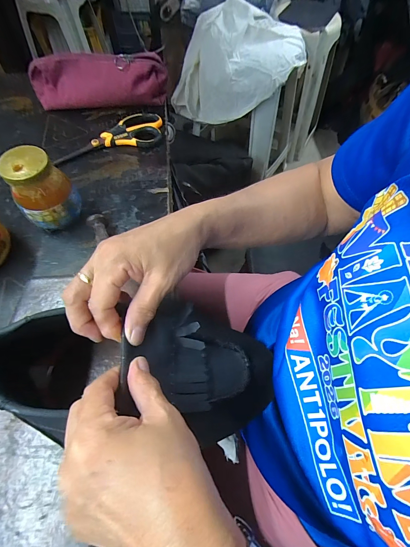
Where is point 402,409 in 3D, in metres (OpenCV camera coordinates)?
(0.115, 0.079, 0.152)

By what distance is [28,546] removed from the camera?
22.1 centimetres

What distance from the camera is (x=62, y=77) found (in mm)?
507

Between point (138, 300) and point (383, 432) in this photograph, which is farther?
point (138, 300)

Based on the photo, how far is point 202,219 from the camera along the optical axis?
254 mm

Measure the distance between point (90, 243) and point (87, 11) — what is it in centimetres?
167.5

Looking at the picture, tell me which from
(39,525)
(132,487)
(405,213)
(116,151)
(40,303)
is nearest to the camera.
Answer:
(132,487)

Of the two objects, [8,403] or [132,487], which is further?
[8,403]

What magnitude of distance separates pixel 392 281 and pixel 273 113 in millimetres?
1036

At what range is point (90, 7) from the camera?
1479 mm

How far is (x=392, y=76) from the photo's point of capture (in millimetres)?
1306

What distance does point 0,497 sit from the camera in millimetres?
237

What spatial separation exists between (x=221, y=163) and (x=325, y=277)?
2.866 feet

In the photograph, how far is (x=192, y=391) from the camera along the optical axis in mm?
244

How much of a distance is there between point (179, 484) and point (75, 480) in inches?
2.18

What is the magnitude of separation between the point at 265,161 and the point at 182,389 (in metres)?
1.192

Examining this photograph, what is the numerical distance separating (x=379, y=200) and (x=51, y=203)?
35.8 cm

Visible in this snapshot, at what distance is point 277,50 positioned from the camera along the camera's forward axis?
905 mm

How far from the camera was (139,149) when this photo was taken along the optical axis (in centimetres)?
48.3

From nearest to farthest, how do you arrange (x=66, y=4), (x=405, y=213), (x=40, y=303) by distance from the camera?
(x=405, y=213)
(x=40, y=303)
(x=66, y=4)

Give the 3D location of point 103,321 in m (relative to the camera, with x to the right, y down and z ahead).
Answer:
(-0.081, 0.039, 0.225)

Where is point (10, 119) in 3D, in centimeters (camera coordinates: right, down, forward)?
(-34.6, -27.3, 52.3)

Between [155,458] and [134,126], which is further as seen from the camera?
[134,126]
